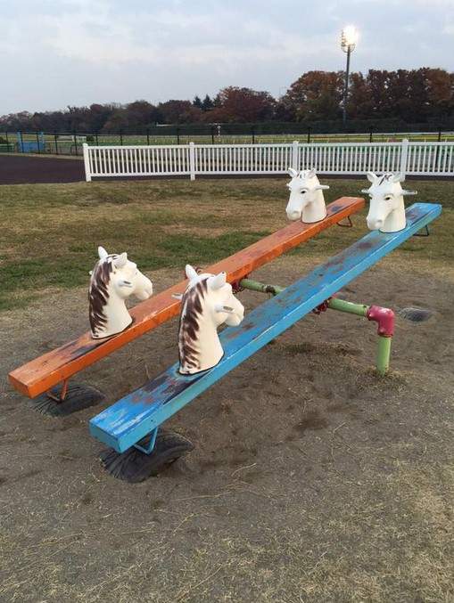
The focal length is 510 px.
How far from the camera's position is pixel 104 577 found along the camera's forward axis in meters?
2.01

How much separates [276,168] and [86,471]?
1245cm

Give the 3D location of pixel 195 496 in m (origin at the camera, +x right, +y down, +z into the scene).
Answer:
(-0.15, 0.95, 2.48)

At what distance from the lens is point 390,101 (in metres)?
60.8

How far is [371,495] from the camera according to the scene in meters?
2.45

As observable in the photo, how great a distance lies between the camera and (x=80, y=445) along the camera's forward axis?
293 cm

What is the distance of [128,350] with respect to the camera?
13.9ft

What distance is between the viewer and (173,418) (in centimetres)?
321

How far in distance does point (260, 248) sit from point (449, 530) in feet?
8.94

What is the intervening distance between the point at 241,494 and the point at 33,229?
7654 mm

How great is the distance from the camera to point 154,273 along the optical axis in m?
6.55

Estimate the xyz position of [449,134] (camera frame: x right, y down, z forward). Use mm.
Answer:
(13254, -9967, 30375)

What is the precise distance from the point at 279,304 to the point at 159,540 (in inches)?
66.8

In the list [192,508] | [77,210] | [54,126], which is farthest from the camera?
[54,126]

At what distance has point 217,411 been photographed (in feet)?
10.7

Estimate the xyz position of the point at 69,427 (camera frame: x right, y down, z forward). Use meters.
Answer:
(-0.97, 0.77, 3.13)

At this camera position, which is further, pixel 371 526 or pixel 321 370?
pixel 321 370

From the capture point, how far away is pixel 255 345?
2.94m

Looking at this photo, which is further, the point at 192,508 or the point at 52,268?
the point at 52,268

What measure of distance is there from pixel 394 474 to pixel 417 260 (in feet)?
16.2

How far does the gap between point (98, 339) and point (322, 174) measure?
11892 mm

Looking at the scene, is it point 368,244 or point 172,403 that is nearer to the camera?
point 172,403

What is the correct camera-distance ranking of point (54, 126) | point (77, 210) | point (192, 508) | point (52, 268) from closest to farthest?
point (192, 508) → point (52, 268) → point (77, 210) → point (54, 126)
